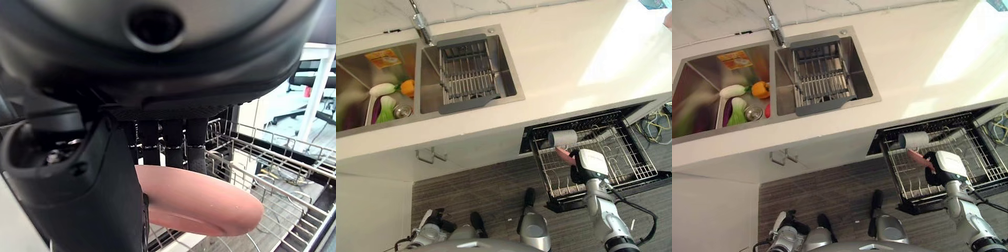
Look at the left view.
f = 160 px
| distance between the surface at [141, 68] and the surface at [238, 145] | 60.9 centimetres. |
| camera depth of the surface at [295, 56] | 6.0 centimetres. |
| extra camera distance the surface at [238, 145] compared to the surface at [114, 48] | 54.2 centimetres. |
| line length the surface at [148, 208] to the surface at [114, 48] | 9.9 centimetres. |
| depth at the surface at [148, 208] | 10.9 centimetres. |
| depth of the surface at [115, 243] | 6.7 centimetres. |
